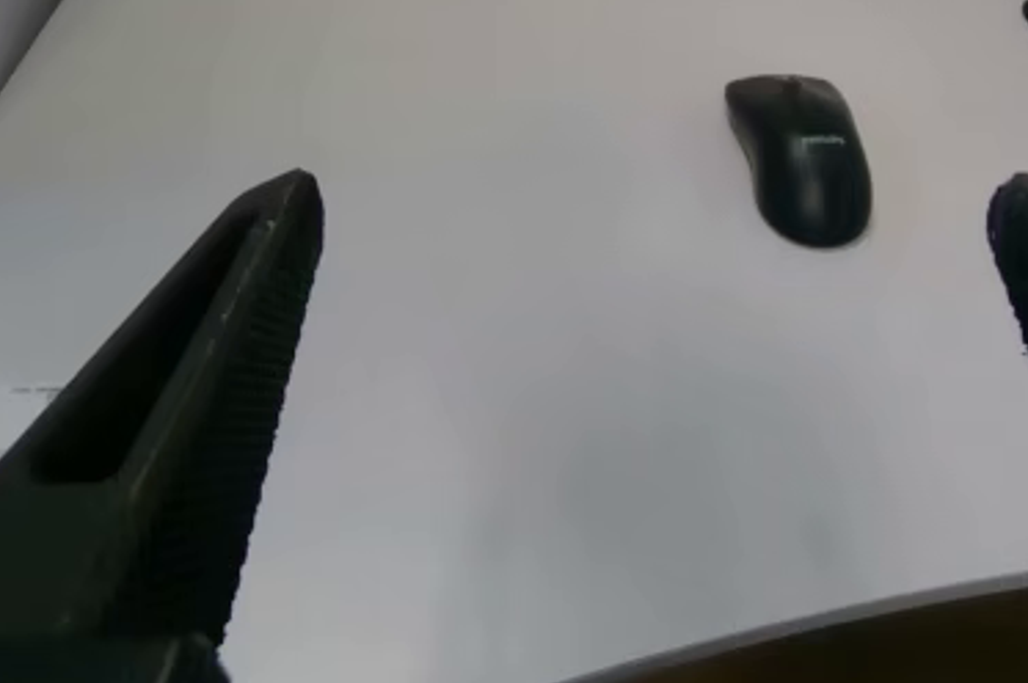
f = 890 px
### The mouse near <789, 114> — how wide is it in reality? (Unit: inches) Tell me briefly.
In reality, the mouse near <789, 114> is 2.0 inches wide.

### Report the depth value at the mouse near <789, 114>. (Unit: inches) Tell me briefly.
Along the camera's viewing axis, the mouse near <789, 114> is 16.9 inches out.

